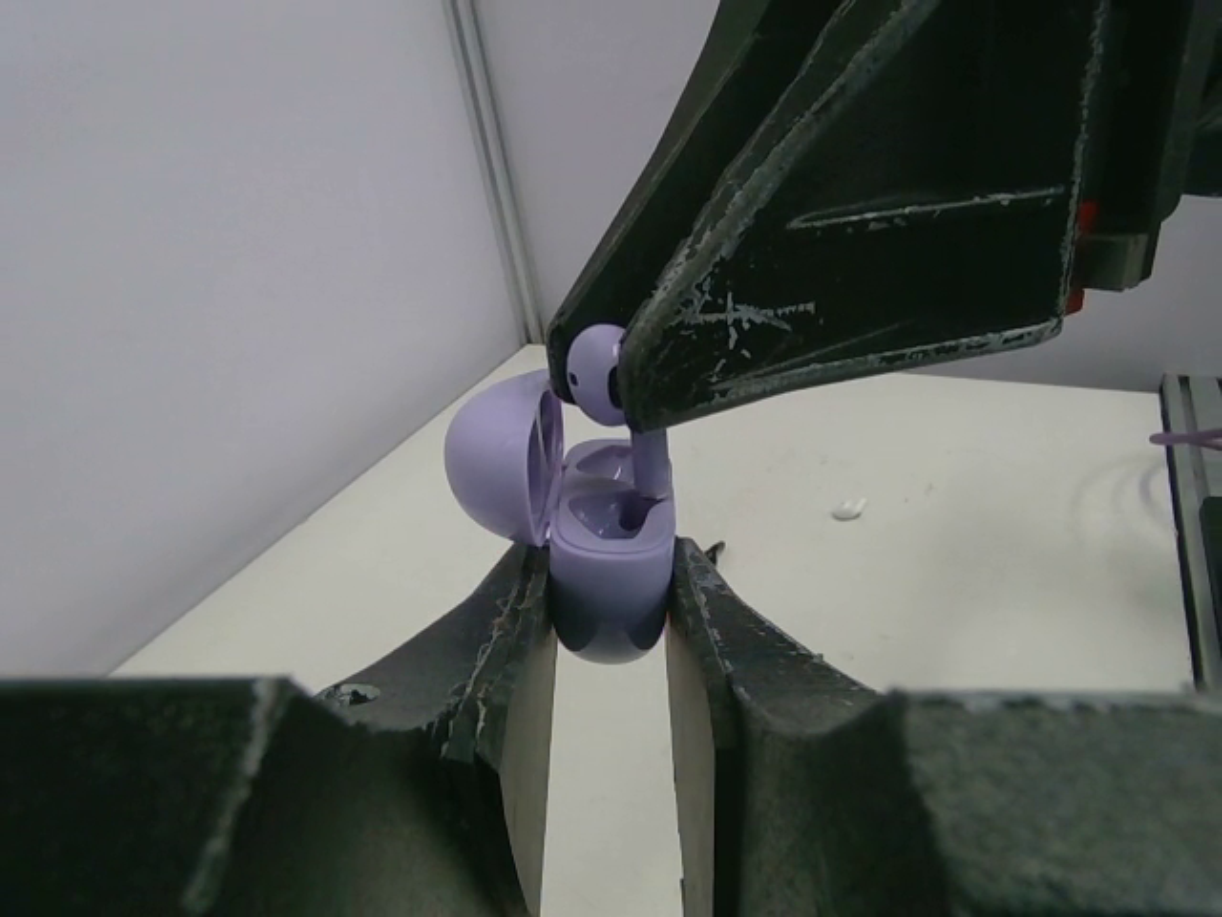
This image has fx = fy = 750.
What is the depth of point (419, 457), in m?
0.785
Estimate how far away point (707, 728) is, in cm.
7.4
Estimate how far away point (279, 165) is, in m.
0.670
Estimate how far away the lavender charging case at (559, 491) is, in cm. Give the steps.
True size: about 4.9 cm
Opposite edges: (485, 391), (662, 630)
Size in the image = sqrt((662 - 485)^2 + (630 - 391)^2) = 297 px
Distance from the camera = focal length * true size / size in the image = 750 * 4.9 / 297 = 12.4 cm
